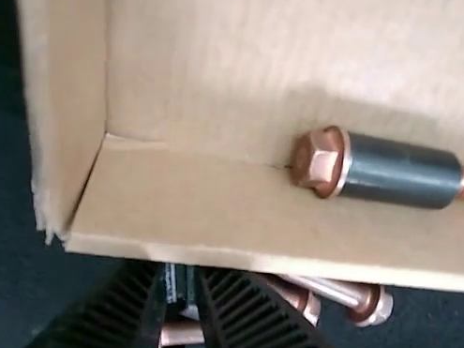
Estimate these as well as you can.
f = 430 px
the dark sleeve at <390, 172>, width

1.8 centimeters, roughly.

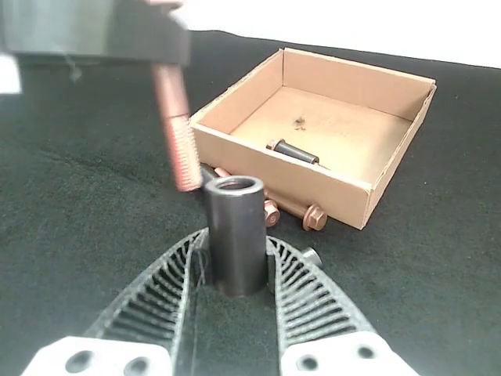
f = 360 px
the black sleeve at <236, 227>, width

1.9 centimeters, roughly.

